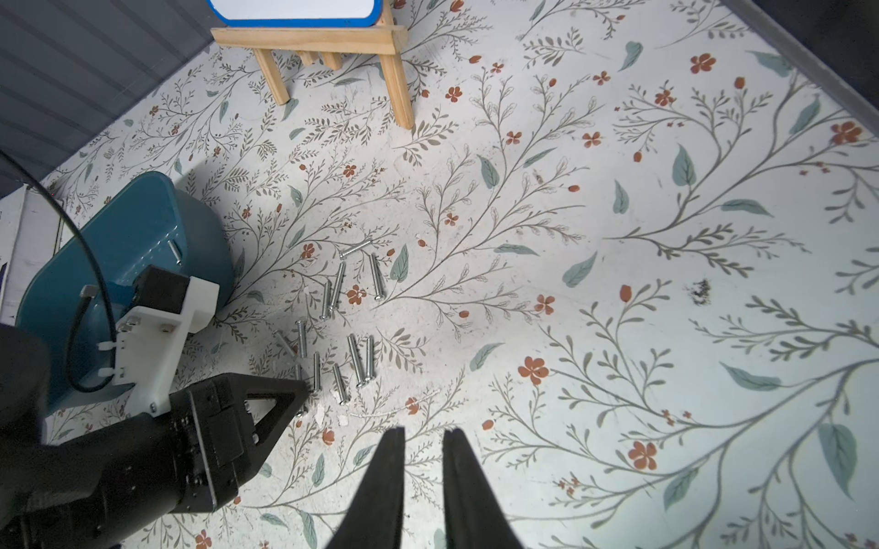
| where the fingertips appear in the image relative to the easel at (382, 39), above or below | below |
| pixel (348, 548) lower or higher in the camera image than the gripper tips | lower |
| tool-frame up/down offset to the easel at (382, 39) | 12.9 cm up |
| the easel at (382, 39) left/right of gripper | left |
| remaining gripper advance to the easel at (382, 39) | 21.8 cm |
